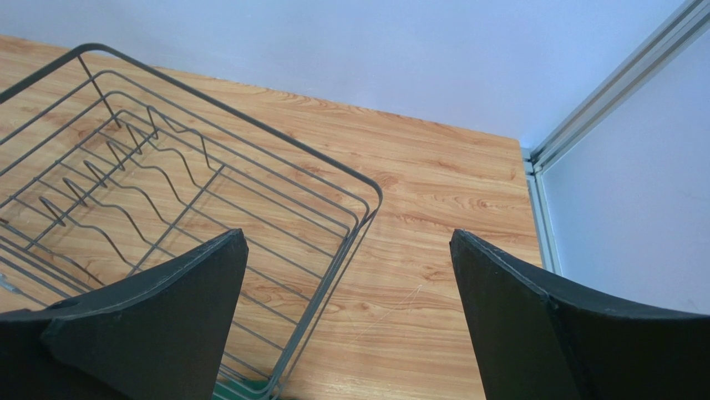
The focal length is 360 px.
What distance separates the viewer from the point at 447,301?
46.9 centimetres

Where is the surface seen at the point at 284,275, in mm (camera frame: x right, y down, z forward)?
(-82, 96, 445)

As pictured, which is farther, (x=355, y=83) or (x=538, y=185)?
(x=538, y=185)

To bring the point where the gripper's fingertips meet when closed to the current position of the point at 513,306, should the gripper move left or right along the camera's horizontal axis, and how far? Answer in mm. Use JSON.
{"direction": "right", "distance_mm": 44}

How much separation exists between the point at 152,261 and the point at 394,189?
336mm

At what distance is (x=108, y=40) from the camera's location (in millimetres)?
541

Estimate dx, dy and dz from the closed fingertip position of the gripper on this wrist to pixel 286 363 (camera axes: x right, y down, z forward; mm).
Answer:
(-67, 156, 226)

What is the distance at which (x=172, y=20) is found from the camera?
0.50m

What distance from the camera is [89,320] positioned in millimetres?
62

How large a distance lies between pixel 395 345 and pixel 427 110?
1.241 feet

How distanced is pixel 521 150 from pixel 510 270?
61.6cm

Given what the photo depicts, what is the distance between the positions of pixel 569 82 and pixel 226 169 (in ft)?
1.71

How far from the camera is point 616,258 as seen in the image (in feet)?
1.60

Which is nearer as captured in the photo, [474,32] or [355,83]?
[474,32]

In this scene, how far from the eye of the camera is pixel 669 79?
456 millimetres

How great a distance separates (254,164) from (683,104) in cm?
55.6

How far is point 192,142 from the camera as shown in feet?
1.69

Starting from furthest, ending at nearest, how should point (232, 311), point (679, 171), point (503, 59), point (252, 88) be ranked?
point (252, 88), point (503, 59), point (679, 171), point (232, 311)

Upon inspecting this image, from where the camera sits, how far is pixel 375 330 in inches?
17.08

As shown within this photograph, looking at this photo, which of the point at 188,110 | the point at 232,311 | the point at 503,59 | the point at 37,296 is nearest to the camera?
the point at 232,311

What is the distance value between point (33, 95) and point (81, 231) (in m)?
0.24

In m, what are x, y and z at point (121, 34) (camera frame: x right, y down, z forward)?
(-0.342, -0.245, 0.529)

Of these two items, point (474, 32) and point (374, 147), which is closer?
point (474, 32)

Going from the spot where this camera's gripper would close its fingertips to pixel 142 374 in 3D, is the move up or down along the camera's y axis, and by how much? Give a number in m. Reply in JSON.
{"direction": "down", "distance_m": 0.021}

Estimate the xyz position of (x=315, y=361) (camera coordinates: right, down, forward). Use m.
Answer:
(-0.039, 0.184, 0.403)

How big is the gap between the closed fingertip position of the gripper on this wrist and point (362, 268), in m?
0.33

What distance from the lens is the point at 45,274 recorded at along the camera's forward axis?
0.40 meters
